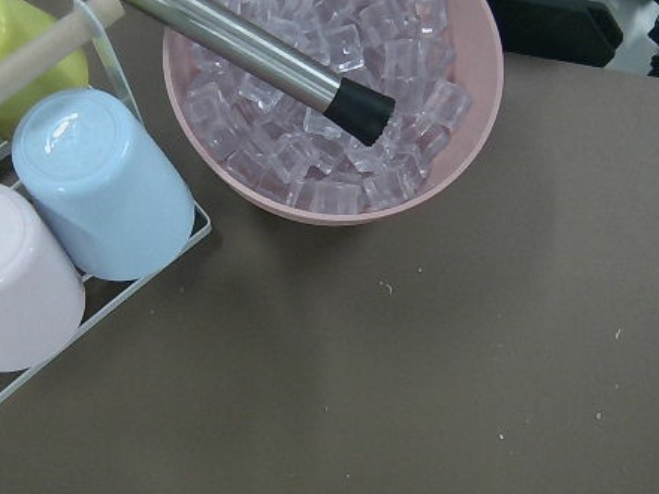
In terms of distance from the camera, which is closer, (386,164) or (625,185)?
(386,164)

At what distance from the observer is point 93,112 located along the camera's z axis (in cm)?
31.9

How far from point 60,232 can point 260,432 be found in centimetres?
18.8

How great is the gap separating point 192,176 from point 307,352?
14.5 centimetres

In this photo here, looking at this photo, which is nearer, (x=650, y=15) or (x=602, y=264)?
(x=602, y=264)

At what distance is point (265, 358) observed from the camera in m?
0.457

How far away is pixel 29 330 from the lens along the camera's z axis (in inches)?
12.99

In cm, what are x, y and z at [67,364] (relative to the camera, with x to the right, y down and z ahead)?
(-16.8, 7.6, 44.3)

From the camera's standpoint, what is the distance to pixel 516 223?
50.0 cm

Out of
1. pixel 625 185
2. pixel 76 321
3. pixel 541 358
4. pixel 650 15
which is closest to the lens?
pixel 76 321

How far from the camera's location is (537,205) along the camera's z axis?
1.657 feet

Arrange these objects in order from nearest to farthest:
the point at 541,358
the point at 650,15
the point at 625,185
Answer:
the point at 541,358 < the point at 625,185 < the point at 650,15

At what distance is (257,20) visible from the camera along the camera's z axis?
424mm

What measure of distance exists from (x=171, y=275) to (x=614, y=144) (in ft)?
1.108

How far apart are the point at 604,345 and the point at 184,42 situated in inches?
13.51

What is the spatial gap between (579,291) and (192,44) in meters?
0.309

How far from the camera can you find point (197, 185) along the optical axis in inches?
18.98

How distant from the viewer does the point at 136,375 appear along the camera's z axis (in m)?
0.446

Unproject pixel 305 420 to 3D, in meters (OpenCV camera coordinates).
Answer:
(-0.016, 0.114, 0.450)

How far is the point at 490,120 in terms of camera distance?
41.2 cm

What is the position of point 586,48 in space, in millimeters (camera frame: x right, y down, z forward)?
(194, -150, 533)

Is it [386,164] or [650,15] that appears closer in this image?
[386,164]

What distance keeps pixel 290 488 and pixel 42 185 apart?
24.5 centimetres
